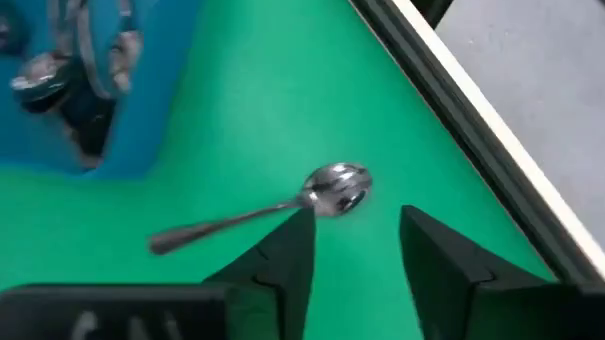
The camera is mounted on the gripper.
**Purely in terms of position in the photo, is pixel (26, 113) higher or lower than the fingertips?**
In the photo, pixel (26, 113) appears higher than the fingertips.

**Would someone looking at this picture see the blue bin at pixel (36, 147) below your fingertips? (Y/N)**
N.

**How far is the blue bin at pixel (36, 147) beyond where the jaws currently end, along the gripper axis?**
5.6 inches in the pointing direction.

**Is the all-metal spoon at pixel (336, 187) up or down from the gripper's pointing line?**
Move down.

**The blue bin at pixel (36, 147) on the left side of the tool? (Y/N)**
Y

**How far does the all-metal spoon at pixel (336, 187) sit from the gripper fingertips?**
5.7 inches from the fingertips.

